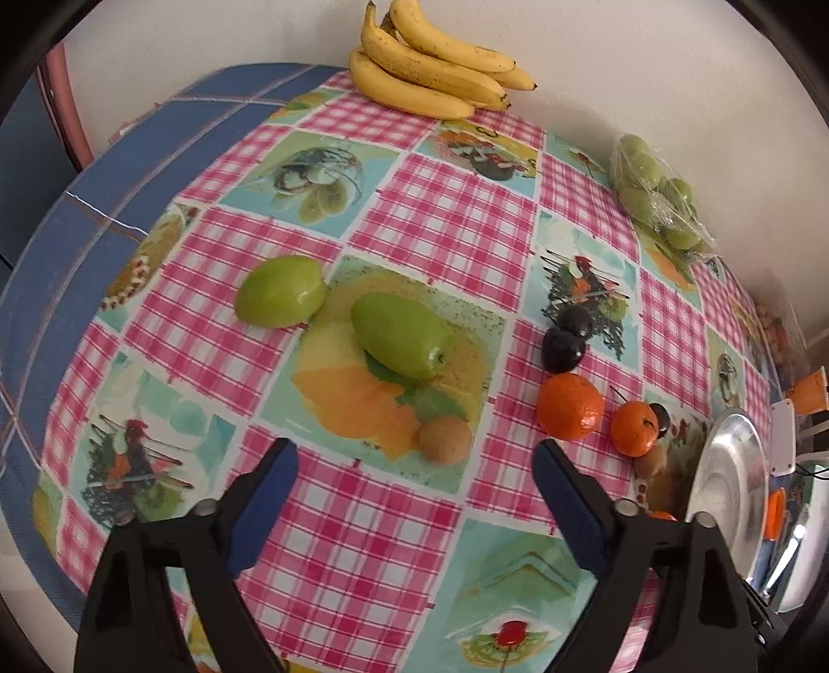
The real width of the small brown fruit at (444, 440) is roughly 2.6 cm.
From where the picture was taken, the orange at (571, 405) is about 15.3 cm away.
Between the small brown fruit at (444, 440) and the orange at (571, 405), the distance is 7.0 cm.
